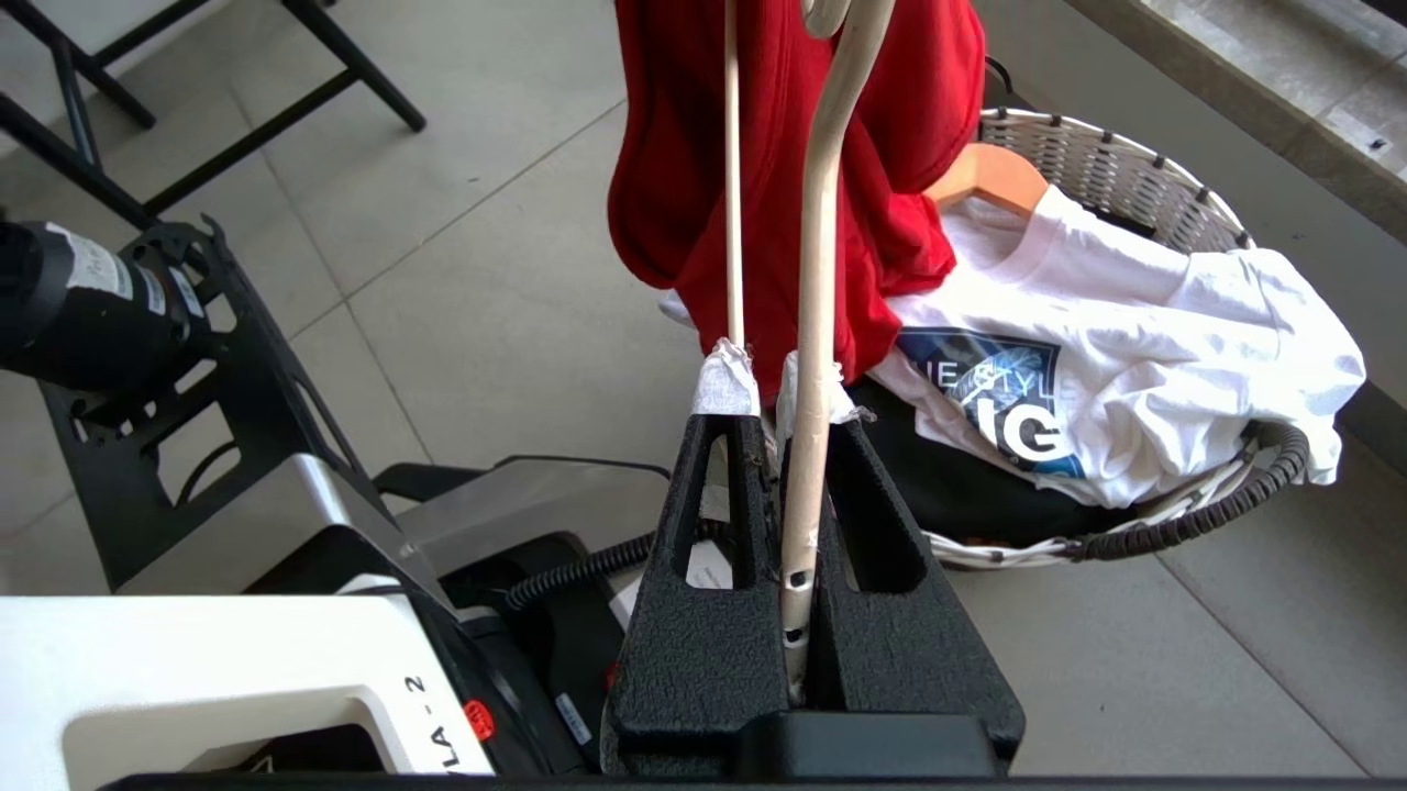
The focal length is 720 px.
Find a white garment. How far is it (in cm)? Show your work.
Location: (1092, 358)
Edges: (1079, 500), (1154, 243)
Size in pixels = sqrt((1154 - 1079)^2 + (500 - 243)^2) = 268 px
Real size: about 18.4 cm
Distance = focal length * real size / size in pixels = 720 * 18.4 / 268 = 49.4 cm
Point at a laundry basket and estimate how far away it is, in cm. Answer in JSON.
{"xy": [1130, 185], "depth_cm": 53.8}
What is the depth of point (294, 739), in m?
0.34
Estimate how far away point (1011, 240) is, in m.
0.54
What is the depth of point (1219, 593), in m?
0.71
